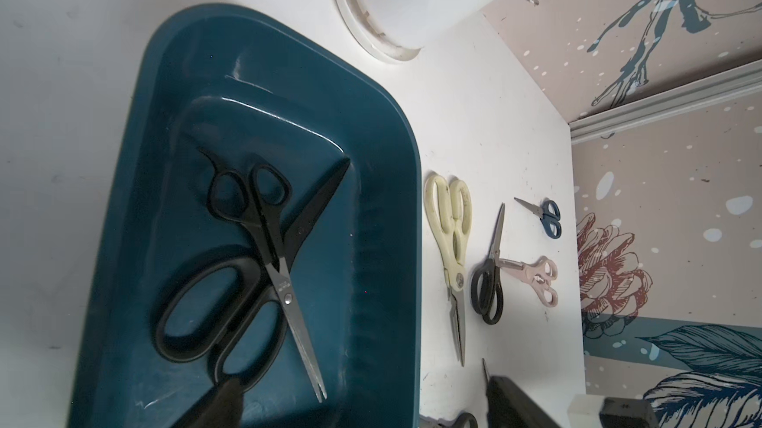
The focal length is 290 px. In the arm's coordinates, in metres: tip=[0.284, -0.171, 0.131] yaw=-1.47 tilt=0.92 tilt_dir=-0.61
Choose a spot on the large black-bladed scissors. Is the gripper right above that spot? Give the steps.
Large black-bladed scissors: pixel (302, 229)
Where the gripper would land: (244, 337)
Offset right in the picture ≈ 0.033 m
Offset up in the picture ≈ 0.066 m
Picture right, in the arm's axes = (cos(yaw), sin(yaw)) = (cos(-1.47), sin(-1.47)) = (0.101, -0.995)
Picture up, in the arm's axes = (-sin(yaw), cos(yaw)) = (0.995, 0.101)
Move = offset right × picture right + offset up × picture up = 0.033 × (0.101, -0.995) + 0.066 × (0.995, 0.101) = (0.069, -0.026) m
Goal = tip + move = (0.284, -0.171) + (0.069, -0.026) = (0.353, -0.197) m
Distance to move = √(0.069² + (-0.026)²) = 0.074 m
Lined up (within 0.02 m)? 0.074 ≥ 0.02, so no
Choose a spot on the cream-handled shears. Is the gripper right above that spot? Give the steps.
Cream-handled shears: pixel (449, 239)
Where the gripper would land: (244, 337)
Offset right in the picture ≈ 0.216 m
Offset up in the picture ≈ 0.074 m
Picture right, in the arm's axes = (cos(yaw), sin(yaw)) = (cos(-1.47), sin(-1.47)) = (0.101, -0.995)
Picture up, in the arm's axes = (-sin(yaw), cos(yaw)) = (0.995, 0.101)
Move = offset right × picture right + offset up × picture up = 0.216 × (0.101, -0.995) + 0.074 × (0.995, 0.101) = (0.095, -0.207) m
Goal = tip + move = (0.284, -0.171) + (0.095, -0.207) = (0.379, -0.378) m
Distance to move = √(0.095² + (-0.207)²) = 0.228 m
Lined up (within 0.02 m)? 0.228 ≥ 0.02, so no
